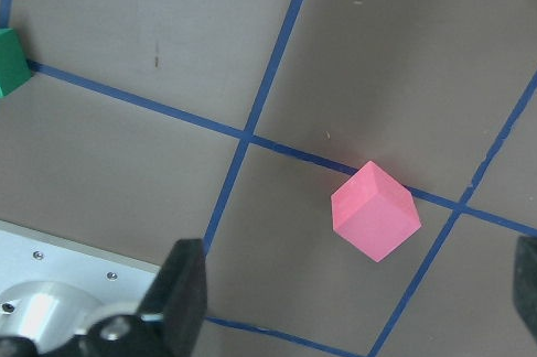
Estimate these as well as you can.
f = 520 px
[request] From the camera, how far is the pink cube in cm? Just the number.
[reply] 48.0
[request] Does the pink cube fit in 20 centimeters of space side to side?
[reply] yes
